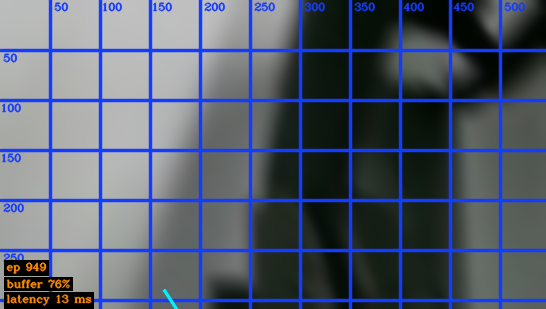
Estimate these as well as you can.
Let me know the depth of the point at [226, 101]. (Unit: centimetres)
Approx. 19.4 cm.
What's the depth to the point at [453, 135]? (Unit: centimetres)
Approx. 21.3 cm.
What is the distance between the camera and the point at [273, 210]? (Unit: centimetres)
Approx. 10.8 cm.
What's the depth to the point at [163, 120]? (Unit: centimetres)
Approx. 18.6 cm.
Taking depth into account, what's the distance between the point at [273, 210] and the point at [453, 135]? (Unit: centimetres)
Approx. 12.0 cm.
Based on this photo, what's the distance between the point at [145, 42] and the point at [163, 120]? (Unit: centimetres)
Approx. 2.7 cm.
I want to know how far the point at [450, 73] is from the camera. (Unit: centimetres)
Approx. 22.2 cm.
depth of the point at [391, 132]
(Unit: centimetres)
Approx. 20.7 cm.
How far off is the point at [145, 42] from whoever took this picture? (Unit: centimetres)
Approx. 19.8 cm.
